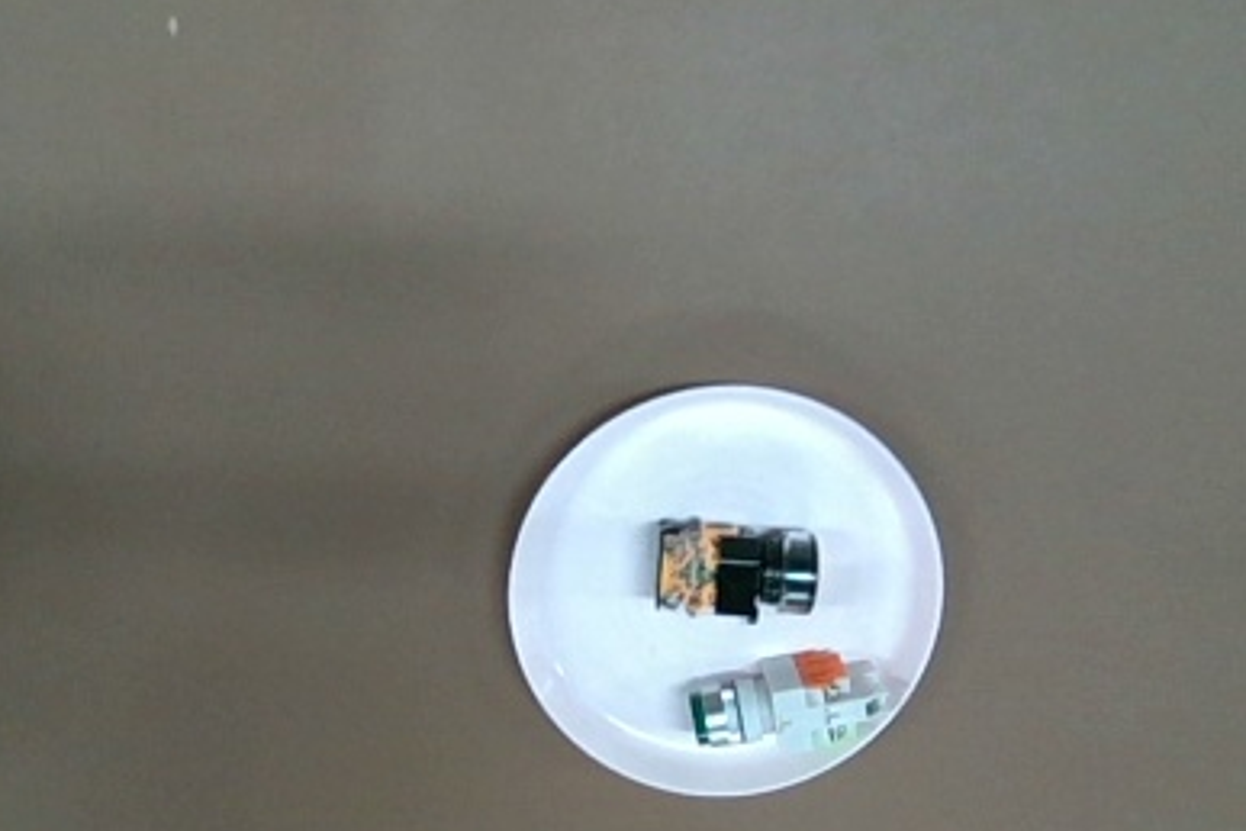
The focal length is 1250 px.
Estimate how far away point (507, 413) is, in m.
0.527
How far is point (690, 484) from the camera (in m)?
0.528
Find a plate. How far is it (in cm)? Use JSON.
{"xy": [722, 452], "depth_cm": 52.4}
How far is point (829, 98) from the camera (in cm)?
49.5
